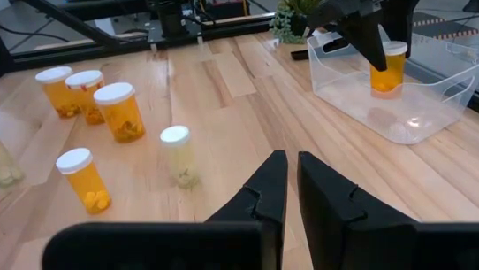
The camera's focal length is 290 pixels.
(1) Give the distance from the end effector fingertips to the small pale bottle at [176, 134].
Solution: Around 7.6 inches, I'd say.
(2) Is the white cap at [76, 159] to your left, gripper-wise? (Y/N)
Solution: Y
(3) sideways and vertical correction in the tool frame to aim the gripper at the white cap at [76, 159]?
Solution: Aligning the claw with the white cap at [76, 159] in the gripper's frame takes 7.1 inches to the left and 2.8 inches down.
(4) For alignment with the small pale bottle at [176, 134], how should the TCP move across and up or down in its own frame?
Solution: Move the gripper 3.9 inches to the left and 2.4 inches down.
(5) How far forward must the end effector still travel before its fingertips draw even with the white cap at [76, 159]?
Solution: 4.8 inches along the approach axis.
